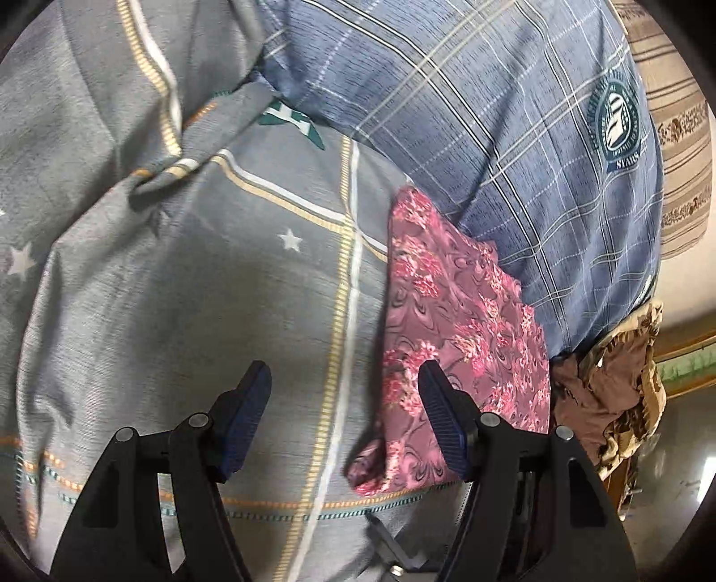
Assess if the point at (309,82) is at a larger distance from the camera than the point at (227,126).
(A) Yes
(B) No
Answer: (A) Yes
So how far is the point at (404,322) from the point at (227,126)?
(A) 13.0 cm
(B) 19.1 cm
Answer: (B) 19.1 cm
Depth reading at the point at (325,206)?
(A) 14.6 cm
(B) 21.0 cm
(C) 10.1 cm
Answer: (B) 21.0 cm
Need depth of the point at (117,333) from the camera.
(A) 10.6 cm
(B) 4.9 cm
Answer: (A) 10.6 cm
